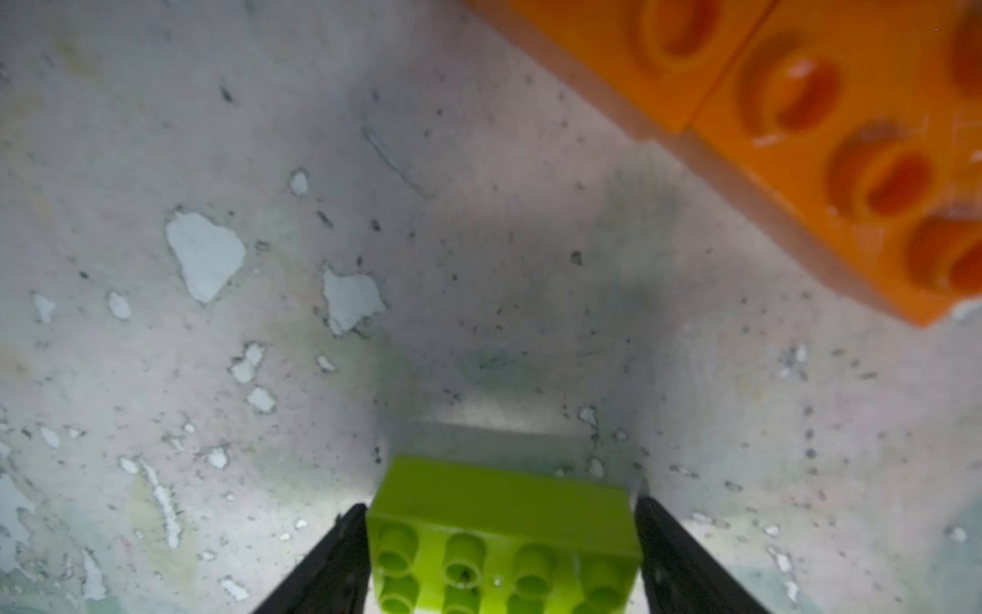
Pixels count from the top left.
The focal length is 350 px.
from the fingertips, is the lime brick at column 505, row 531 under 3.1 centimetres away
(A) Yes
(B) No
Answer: (A)
